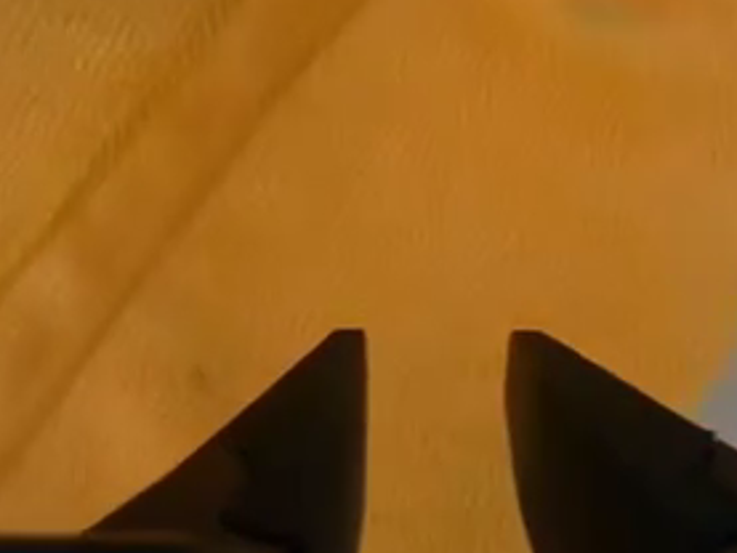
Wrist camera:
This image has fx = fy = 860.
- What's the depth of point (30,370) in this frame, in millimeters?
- It's roughly 144 millimeters from the lens.
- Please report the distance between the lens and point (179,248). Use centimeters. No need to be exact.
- About 14 centimeters.
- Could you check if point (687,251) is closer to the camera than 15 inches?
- yes
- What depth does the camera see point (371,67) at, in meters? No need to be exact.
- Roughly 0.15 meters.
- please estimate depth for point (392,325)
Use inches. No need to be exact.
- Its depth is about 6 inches.
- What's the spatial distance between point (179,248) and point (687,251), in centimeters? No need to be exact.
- approx 9 centimeters
